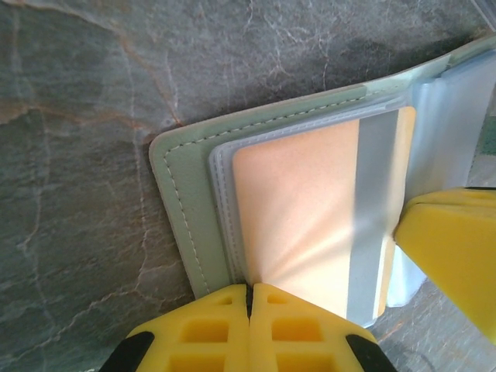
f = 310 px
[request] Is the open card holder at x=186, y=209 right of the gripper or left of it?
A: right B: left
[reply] B
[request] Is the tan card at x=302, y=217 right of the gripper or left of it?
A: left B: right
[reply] B
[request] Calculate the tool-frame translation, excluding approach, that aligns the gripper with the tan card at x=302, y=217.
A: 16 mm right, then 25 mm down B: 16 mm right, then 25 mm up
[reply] B
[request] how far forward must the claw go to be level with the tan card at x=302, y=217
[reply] 7 mm
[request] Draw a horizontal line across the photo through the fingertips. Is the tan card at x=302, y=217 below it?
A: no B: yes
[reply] A
